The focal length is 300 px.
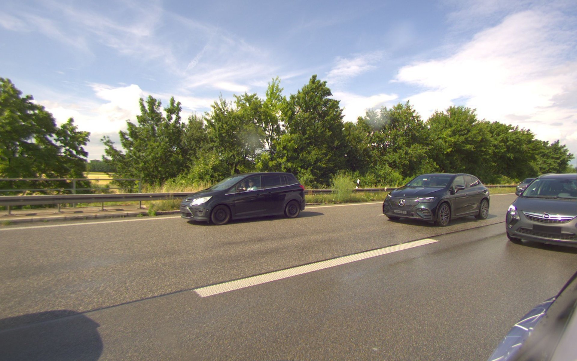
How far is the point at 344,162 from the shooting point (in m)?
27.5

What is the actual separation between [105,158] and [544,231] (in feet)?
73.0

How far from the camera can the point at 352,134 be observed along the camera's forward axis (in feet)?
91.6

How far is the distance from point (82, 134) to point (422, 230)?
21.0 metres

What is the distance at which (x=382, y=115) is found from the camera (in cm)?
3263

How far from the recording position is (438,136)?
3450cm

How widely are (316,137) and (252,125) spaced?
4985 mm

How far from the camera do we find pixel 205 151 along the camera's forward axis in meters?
19.4

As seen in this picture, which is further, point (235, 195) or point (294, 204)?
point (294, 204)

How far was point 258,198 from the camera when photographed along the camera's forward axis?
32.1ft

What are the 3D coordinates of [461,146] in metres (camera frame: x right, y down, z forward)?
(20.30, -3.34, 34.16)

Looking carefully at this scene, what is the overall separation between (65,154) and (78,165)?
1.52m

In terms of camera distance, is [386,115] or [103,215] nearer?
[103,215]

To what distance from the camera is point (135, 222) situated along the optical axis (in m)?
9.46

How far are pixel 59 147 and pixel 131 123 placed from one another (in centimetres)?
518

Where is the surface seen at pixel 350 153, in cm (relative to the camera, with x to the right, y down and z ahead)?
(596, -201, 2696)

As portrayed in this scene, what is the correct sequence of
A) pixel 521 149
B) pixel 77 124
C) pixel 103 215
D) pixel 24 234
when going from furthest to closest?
pixel 521 149 > pixel 77 124 > pixel 103 215 > pixel 24 234

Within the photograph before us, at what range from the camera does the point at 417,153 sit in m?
30.1

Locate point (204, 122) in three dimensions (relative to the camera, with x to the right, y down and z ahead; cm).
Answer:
(-497, -323, 1850)

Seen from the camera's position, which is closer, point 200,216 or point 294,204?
point 200,216

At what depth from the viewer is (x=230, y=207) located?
927 cm

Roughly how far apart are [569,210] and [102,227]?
11138 mm

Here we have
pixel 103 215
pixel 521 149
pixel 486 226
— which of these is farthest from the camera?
pixel 521 149
